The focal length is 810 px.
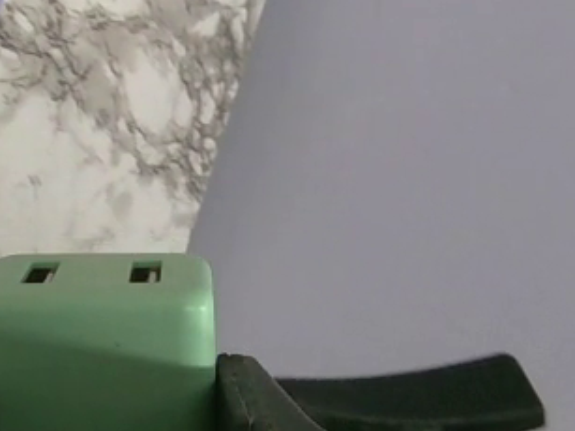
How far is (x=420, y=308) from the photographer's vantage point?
690mm

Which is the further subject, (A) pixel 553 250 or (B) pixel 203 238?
(B) pixel 203 238

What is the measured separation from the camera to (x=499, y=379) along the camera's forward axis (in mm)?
226

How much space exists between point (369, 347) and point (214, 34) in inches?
11.29

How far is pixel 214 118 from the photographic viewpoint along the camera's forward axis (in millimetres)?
665

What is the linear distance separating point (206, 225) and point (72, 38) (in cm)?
31.9

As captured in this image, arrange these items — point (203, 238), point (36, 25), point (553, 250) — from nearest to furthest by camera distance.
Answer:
point (36, 25)
point (553, 250)
point (203, 238)

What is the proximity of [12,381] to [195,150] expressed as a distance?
532mm

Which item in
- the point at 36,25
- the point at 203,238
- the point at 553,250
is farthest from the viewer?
the point at 203,238

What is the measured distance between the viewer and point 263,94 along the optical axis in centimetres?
73.6

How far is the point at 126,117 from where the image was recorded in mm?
527

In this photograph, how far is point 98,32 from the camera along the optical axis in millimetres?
469

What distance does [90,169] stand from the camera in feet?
1.653

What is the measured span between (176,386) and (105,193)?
1.383ft

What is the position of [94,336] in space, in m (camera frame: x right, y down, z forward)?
(-0.030, 0.019, 0.122)

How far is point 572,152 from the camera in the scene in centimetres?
67.0

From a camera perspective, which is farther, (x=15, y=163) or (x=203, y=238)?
(x=203, y=238)

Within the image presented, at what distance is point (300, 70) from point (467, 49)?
0.444ft

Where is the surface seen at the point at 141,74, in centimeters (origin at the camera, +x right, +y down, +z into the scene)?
(-9.7, -9.2, 52.8)

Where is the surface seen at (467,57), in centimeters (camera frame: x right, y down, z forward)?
(13.8, -12.5, 69.5)

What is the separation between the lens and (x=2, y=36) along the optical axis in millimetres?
388

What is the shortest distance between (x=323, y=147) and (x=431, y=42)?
120mm
